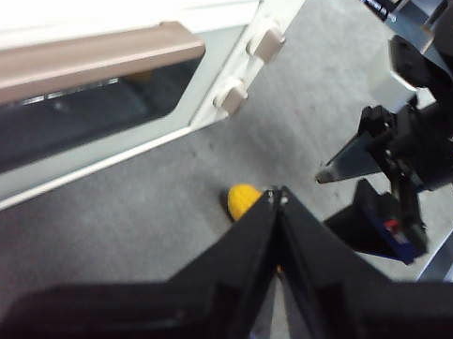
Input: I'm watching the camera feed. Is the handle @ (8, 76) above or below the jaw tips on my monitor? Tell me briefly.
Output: In the picture, the handle @ (8, 76) is above the jaw tips.
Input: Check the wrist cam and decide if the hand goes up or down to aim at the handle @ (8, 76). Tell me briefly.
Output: Head up to aim at the handle @ (8, 76).
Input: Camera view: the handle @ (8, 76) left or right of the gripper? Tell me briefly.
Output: The answer is left.
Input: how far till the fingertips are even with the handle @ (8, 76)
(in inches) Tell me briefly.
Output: I'd say 2.8 inches.
